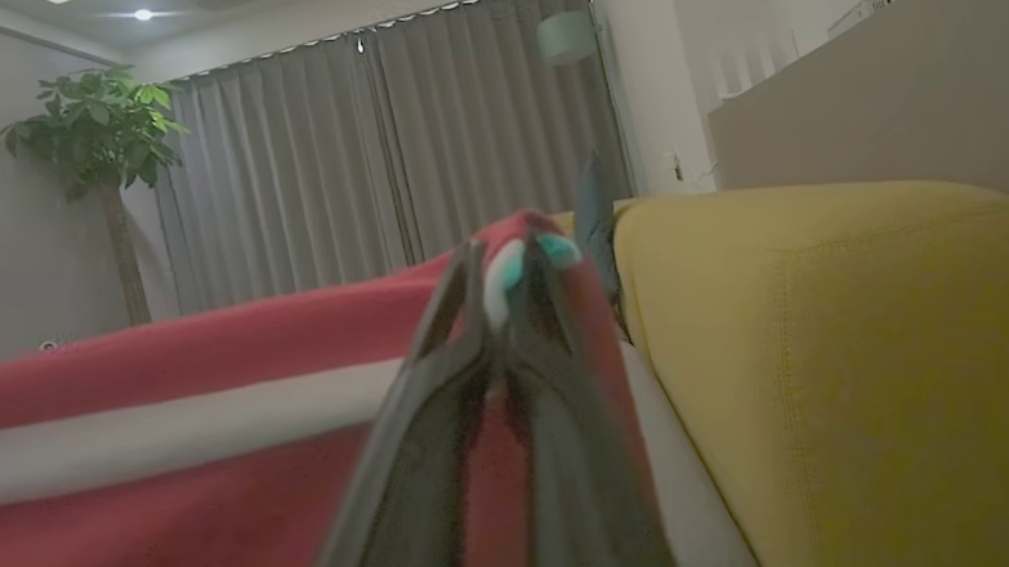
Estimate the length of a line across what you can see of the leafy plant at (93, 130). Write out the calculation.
True size ≈ 59.1 cm
Edges: (84, 70), (101, 183)
Size in pixels = sqrt((101 - 84)^2 + (183 - 70)^2) = 114 px
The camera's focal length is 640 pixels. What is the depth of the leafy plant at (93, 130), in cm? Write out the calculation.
Depth = focal length * true size / size in pixels = 640 * 59.1 / 114 = 331.8 cm
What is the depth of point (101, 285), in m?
3.465
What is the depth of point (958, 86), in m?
0.700
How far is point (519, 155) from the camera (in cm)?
388.7
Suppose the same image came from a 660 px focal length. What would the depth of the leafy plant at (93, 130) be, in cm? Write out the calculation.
Depth = focal length * true size / size in pixels = 660 * 59.1 / 114 = 342.2 cm
